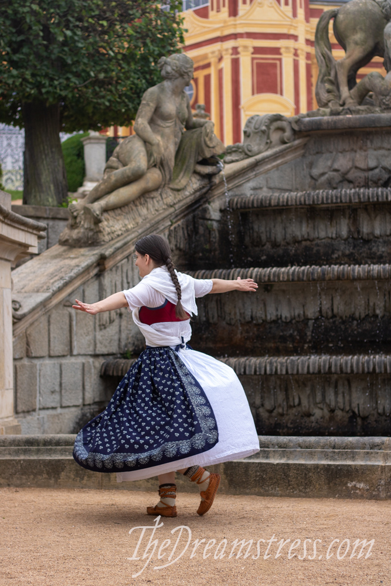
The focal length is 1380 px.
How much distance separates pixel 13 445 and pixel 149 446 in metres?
2.22

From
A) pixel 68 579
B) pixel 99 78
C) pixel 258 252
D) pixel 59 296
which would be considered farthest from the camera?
pixel 99 78

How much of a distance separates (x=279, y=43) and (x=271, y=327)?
4549cm

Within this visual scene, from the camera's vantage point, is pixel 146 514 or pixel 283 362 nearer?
pixel 146 514

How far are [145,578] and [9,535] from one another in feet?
4.19

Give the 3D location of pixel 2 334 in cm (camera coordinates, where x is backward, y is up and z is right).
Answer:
(-952, -29, -134)

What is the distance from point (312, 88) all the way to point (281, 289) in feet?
153

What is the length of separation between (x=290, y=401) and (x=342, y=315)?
1.58 metres

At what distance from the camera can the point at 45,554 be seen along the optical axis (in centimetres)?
557

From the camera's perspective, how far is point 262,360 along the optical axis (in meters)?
10.8

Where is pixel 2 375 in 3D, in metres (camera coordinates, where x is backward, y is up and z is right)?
(-9.62, -0.58, -1.35)

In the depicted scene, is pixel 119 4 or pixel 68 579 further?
pixel 119 4

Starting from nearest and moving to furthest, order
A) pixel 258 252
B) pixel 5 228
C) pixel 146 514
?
pixel 146 514 → pixel 5 228 → pixel 258 252

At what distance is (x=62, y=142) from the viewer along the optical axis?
39832mm

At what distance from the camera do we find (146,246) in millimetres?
6992

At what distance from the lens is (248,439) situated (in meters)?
6.80

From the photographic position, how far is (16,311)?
10.6 metres

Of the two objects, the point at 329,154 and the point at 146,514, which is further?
the point at 329,154

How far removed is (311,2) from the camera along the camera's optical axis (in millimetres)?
59561

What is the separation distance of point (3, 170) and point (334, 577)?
34.5 meters

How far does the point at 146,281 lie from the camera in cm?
687

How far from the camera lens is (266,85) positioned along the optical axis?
56.7 meters

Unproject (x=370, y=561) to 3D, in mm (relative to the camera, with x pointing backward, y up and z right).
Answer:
(-5382, -1050, 685)
